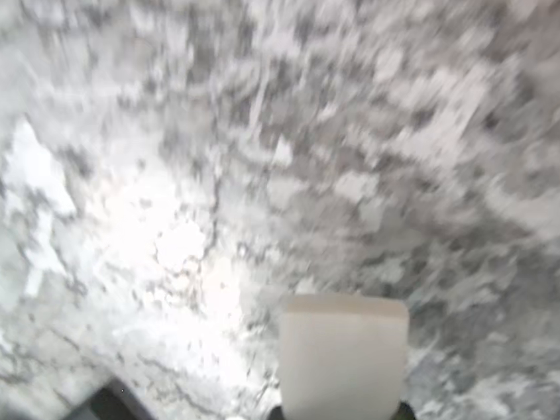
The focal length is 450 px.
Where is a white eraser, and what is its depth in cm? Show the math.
Position in the image: (341, 336)
Edge pixels: (283, 410), (393, 414)
Size in the image = √((393 − 283)² + (414 − 410)²) = 110 px
Actual size ≈ 2.0 cm
Distance = focal length × actual size / size in the image = 450 × 2.0 / 110 = 8.2 cm
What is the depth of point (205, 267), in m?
0.13
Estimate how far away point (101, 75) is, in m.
0.12
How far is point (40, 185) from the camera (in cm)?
12.4
